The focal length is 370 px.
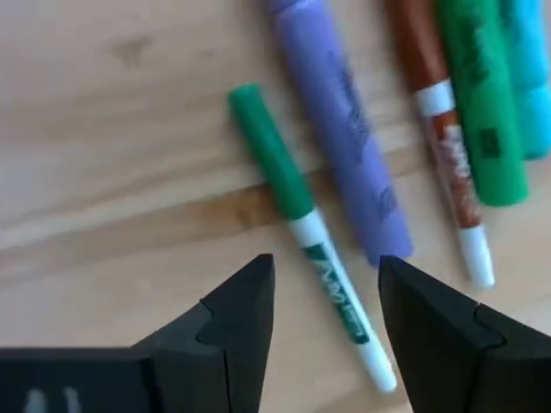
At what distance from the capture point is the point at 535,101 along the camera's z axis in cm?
13.2

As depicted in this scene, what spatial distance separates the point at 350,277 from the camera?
151 millimetres

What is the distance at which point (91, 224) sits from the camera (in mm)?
125

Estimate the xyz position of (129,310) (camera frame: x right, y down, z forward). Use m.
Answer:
(-0.052, 0.037, 0.135)

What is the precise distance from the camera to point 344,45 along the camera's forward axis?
12.9cm

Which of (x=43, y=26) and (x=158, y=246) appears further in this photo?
(x=158, y=246)

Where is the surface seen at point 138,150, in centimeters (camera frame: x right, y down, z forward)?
(-4.4, -1.8, 12.3)

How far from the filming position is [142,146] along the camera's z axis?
0.123 meters

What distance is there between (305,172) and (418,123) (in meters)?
0.049

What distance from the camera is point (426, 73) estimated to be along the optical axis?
0.425 feet

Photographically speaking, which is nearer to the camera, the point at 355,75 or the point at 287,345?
the point at 355,75

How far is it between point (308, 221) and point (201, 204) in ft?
0.125

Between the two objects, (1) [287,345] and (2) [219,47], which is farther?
(1) [287,345]

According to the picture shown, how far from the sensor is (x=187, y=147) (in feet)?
0.413

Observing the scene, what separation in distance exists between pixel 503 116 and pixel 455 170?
2.5 centimetres

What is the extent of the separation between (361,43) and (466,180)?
6.7 centimetres

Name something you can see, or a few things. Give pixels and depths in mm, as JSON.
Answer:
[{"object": "green cap", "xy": [276, 154], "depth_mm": 126}]

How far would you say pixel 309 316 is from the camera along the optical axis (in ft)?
0.498
